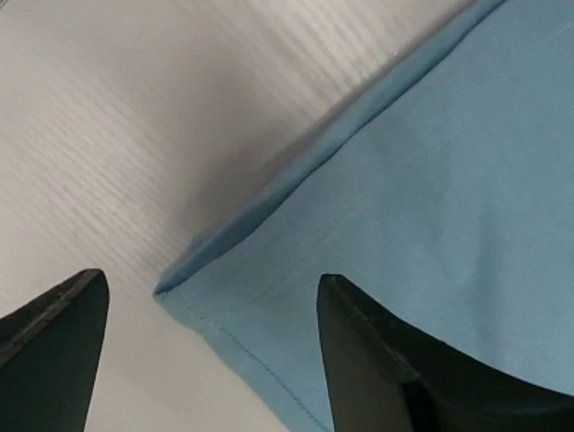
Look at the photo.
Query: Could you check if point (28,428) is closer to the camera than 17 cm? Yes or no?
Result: Yes
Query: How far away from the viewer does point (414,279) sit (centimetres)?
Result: Roughly 24.4 cm
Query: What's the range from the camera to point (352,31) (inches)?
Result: Roughly 8.4 in
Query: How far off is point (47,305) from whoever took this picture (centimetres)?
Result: Roughly 11.2 cm
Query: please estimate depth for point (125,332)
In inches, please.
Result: Roughly 9.4 in
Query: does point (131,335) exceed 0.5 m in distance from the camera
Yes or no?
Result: No
